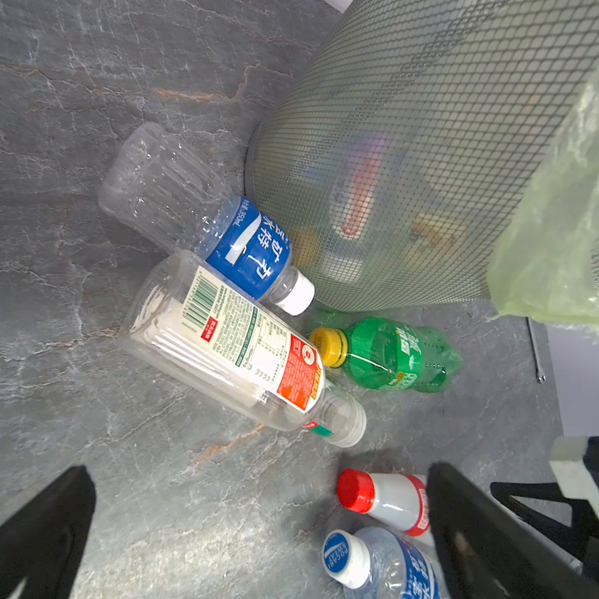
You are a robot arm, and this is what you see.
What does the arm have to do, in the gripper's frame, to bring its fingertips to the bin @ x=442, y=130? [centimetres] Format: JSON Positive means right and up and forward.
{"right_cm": 9, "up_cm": 8, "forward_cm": 11}
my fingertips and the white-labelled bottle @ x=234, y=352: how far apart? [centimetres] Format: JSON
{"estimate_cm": 10}
